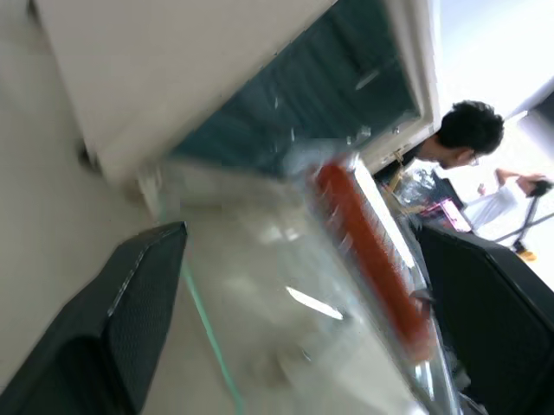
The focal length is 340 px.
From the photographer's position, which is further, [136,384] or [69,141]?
[69,141]

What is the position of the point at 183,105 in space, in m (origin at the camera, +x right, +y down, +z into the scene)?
(-0.045, -0.050, 0.164)

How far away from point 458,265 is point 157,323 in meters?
0.071

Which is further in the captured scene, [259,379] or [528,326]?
[259,379]

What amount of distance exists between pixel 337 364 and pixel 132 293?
248mm

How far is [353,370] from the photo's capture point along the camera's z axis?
28.6 cm

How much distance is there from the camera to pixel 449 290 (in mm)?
84

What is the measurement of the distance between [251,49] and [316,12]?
30 millimetres

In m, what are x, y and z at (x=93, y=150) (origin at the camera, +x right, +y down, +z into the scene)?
(-0.107, -0.034, 0.198)

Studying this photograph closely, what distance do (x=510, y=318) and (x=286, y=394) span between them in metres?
0.185

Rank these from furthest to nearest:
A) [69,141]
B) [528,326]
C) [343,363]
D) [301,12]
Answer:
[343,363] → [69,141] → [301,12] → [528,326]

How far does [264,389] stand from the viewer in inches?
8.03

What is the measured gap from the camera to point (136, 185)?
0.207 m

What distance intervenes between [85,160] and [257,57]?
11.9 cm

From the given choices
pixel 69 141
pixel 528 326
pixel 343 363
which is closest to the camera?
pixel 528 326

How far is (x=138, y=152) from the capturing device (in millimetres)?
185

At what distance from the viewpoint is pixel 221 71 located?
0.497 ft

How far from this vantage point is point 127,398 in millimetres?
63

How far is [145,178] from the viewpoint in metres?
0.202

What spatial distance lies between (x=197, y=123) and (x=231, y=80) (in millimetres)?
31

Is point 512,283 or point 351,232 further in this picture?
point 351,232

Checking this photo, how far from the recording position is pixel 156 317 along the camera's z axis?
0.077 metres

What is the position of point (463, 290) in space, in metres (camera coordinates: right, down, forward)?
(0.043, 0.019, 0.078)
